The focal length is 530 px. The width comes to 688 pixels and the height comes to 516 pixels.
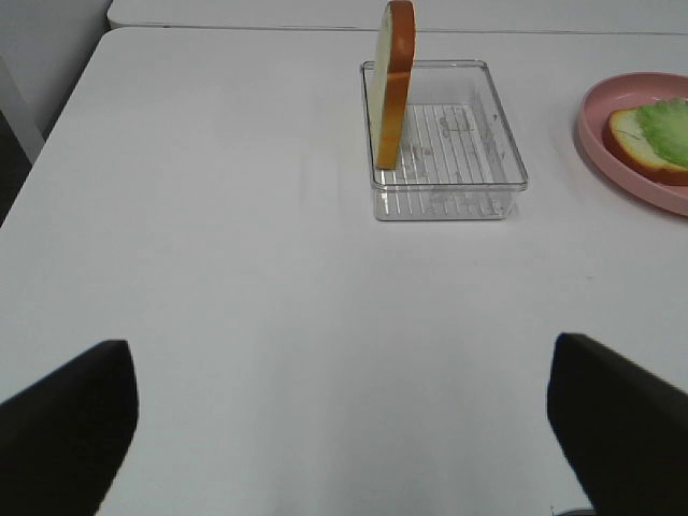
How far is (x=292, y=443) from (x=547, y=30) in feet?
2.018

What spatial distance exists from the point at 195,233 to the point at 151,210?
5.2 centimetres

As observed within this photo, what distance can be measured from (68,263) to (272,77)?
311 millimetres

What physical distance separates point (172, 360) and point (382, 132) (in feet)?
0.871

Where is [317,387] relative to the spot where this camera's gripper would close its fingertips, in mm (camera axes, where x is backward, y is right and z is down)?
(-254, -17, 76)

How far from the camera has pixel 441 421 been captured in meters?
0.360

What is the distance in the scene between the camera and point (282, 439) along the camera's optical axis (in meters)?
0.351

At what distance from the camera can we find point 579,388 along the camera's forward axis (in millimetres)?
108

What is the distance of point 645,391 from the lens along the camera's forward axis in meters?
0.091

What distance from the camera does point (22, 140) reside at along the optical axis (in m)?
0.613

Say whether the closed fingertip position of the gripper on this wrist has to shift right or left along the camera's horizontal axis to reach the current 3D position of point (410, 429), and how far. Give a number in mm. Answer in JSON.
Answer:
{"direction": "right", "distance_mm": 46}

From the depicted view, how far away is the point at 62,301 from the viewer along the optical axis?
419mm

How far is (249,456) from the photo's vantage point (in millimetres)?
344

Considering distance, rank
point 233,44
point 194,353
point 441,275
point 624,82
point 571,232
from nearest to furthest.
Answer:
point 194,353, point 441,275, point 571,232, point 624,82, point 233,44

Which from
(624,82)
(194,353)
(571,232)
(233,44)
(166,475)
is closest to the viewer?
(166,475)

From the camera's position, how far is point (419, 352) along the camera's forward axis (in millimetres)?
394

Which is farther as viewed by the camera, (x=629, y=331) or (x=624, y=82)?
(x=624, y=82)

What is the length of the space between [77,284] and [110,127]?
0.203 metres

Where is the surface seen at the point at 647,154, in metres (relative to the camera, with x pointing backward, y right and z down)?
(-0.510, 0.291, -0.076)

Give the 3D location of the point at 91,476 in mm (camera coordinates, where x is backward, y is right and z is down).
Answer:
(-101, -47, 46)

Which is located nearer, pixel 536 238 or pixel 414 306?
pixel 414 306

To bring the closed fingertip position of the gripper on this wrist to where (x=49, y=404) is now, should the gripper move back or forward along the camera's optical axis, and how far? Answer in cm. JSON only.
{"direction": "back", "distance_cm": 3.2}

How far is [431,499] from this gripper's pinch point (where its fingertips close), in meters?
0.252

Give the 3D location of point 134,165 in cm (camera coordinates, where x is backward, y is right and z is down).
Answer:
(-52.2, -20.3, -6.8)

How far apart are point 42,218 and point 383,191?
0.992ft

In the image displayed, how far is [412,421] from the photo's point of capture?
0.360 m

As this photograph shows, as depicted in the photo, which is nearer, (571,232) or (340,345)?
(340,345)
